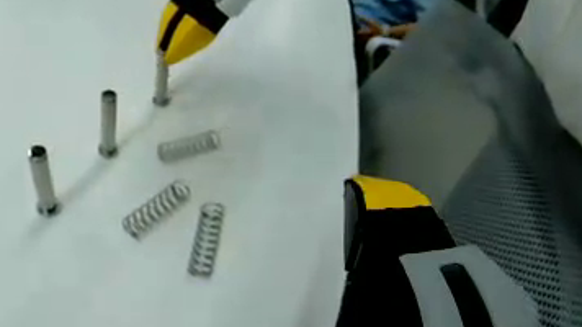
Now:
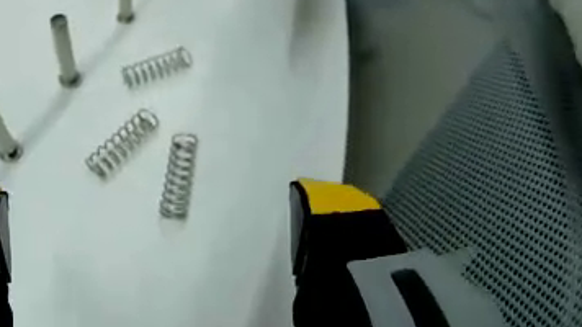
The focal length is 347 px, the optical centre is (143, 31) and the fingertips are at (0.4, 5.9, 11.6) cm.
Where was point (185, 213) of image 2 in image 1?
[211, 272]
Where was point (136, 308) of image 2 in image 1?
out of view
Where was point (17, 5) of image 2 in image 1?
[57, 77]
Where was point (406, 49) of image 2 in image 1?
[416, 136]
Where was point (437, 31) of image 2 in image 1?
[442, 115]
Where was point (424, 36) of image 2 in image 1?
[430, 121]
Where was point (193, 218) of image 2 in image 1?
[219, 277]
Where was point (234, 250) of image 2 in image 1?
[255, 306]
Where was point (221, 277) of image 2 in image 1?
out of view
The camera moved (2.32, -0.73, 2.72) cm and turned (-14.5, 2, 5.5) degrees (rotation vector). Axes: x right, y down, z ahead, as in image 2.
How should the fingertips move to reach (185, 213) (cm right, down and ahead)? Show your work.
Match in image 1: (211, 272)
Lens distortion: too large to triangulate
Estimated depth ≈ 17.7 cm
Right of the camera ≈ 2.4 cm
Down from the camera ≈ 10.4 cm
Offset = (right, down, depth) − fingertips = (2.4, 10.4, 17.7) − (0.4, 5.9, 11.6) = (2.0, 4.5, 6.1) cm
Between the fingers? no
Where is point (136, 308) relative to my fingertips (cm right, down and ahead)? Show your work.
Match in image 1: out of view, so can't triangulate
Estimated depth ≈ 13.5 cm
Right of the camera ≈ -0.4 cm
Down from the camera ≈ 14.1 cm
Offset = (right, down, depth) − fingertips = (-0.4, 14.1, 13.5) − (0.4, 5.9, 11.6) = (-0.8, 8.2, 1.9) cm
Between the fingers? no
